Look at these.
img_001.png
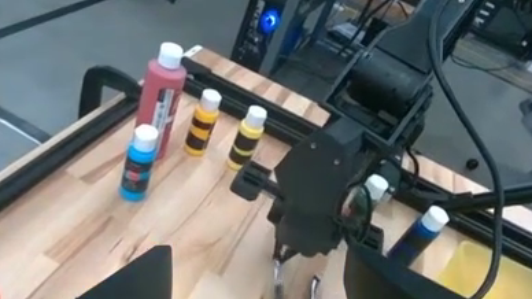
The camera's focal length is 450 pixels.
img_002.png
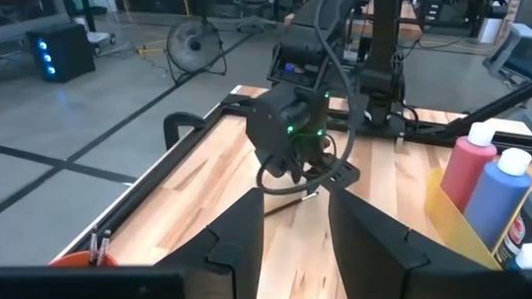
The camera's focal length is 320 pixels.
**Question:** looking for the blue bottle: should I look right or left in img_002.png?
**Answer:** right

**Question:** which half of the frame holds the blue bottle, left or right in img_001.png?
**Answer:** left

